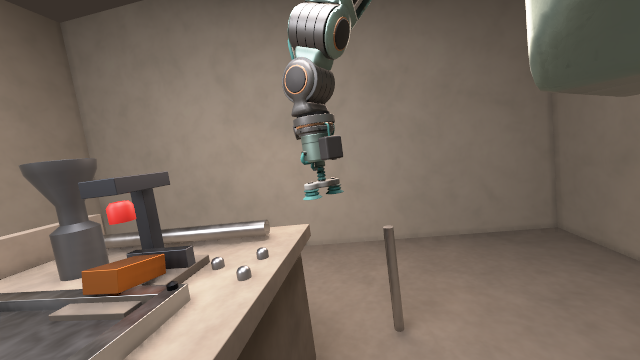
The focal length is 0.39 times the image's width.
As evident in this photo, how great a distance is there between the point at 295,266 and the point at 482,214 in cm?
185.4

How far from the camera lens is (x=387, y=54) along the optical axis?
212.2 cm

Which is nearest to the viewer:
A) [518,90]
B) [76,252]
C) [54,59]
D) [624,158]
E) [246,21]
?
[76,252]

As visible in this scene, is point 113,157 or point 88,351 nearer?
point 88,351

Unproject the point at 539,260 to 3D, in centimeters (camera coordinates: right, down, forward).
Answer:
(133.4, 48.9, 161.0)

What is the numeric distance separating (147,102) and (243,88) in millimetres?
978

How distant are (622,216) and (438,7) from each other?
71.34 inches

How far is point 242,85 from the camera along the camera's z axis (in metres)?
2.346

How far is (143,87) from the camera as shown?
8.214 feet

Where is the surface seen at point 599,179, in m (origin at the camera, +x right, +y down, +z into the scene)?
(1.741, -0.003, 1.651)

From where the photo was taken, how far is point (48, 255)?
1014mm

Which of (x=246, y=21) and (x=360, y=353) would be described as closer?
(x=360, y=353)

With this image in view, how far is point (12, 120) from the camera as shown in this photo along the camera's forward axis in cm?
213.1

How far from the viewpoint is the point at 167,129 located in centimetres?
251.6

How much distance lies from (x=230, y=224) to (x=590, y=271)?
6.124 ft

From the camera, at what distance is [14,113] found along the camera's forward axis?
2.148 metres

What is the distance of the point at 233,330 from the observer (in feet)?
1.453

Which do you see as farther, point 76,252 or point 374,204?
point 374,204

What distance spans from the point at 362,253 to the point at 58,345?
183.3 centimetres

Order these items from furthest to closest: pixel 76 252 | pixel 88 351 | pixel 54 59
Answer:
1. pixel 54 59
2. pixel 76 252
3. pixel 88 351

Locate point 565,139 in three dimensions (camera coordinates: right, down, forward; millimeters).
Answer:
(1751, -289, 1890)

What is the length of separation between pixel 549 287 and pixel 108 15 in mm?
3924

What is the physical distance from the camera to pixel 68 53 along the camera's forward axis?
258.9 centimetres
